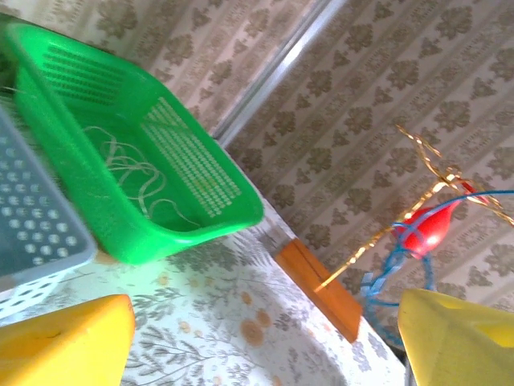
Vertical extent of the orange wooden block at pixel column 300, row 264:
1.8 centimetres
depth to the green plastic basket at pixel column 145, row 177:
50.5 centimetres
